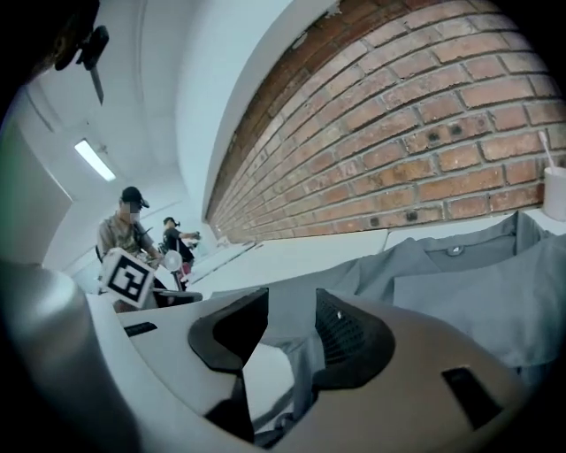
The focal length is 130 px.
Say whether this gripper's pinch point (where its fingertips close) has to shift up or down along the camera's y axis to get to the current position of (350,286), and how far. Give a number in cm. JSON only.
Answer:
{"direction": "down", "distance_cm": 5.5}

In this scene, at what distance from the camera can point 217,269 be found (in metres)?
0.793

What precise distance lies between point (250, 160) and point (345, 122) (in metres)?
0.544

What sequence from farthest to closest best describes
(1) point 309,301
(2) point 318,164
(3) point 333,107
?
(2) point 318,164, (3) point 333,107, (1) point 309,301

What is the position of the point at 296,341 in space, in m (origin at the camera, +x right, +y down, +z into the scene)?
(0.011, 0.171, 0.162)

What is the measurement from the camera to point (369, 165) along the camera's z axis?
0.317 m

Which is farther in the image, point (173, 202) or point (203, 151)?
point (173, 202)

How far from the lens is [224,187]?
45.72 inches

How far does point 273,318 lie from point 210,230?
3211mm

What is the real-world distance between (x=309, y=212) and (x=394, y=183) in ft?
1.103

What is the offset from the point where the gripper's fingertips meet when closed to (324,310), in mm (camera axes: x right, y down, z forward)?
(33, 11, -17)

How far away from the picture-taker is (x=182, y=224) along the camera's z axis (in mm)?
2511

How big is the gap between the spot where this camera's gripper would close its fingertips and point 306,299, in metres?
0.178

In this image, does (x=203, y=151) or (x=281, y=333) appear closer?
(x=281, y=333)

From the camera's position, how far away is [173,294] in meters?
0.170

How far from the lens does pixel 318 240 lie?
0.532 m

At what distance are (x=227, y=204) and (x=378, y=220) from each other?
1.304 m

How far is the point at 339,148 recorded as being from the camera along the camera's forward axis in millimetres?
353

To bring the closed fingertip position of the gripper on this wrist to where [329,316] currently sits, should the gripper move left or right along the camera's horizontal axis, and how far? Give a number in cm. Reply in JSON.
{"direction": "right", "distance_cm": 3.5}

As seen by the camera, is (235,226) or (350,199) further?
(235,226)

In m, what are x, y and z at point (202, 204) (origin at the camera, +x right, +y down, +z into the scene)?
(-1.252, -0.308, 1.720)

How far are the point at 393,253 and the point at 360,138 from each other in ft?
0.991

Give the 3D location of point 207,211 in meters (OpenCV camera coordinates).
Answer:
(-1.579, -0.289, 2.319)

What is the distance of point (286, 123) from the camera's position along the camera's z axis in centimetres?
43.3

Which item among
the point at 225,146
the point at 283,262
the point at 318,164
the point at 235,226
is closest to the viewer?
the point at 318,164

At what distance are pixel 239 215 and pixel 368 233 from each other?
1.054 meters

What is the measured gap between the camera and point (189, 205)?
2.665m
